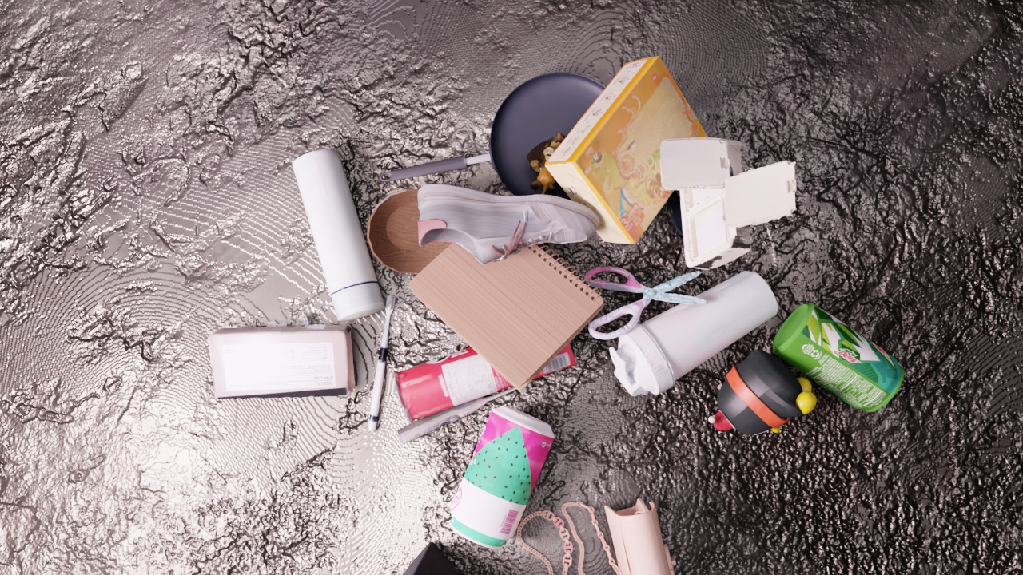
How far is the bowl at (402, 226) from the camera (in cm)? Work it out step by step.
Opposite edges: (382, 201), (423, 268)
Actual size: about 10.7 cm
Size in pixels = sqrt((423 - 382)^2 + (268 - 201)^2) = 79 px
Focal length: about 730 px
Distance from the camera = focal length * actual size / size in pixels = 730 * 10.7 / 79 = 98.9 cm
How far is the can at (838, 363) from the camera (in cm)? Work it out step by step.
Opposite edges: (784, 321), (893, 396)
Actual size: about 17.3 cm
Size in pixels = sqrt((893 - 784)^2 + (396 - 321)^2) = 132 px
Distance from the camera = focal length * actual size / size in pixels = 730 * 17.3 / 132 = 95.7 cm
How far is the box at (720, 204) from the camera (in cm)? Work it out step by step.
Opposite edges: (661, 184), (796, 184)
Actual size: about 15.4 cm
Size in pixels = 796 - 661 = 135 px
Distance from the camera = focal length * actual size / size in pixels = 730 * 15.4 / 135 = 83.3 cm
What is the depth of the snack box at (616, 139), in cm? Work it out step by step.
Opposite edges: (667, 68), (568, 197)
Actual size: about 21.0 cm
Size in pixels = sqrt((667 - 568)^2 + (197 - 68)^2) = 163 px
Distance from the camera = focal length * actual size / size in pixels = 730 * 21.0 / 163 = 94.0 cm
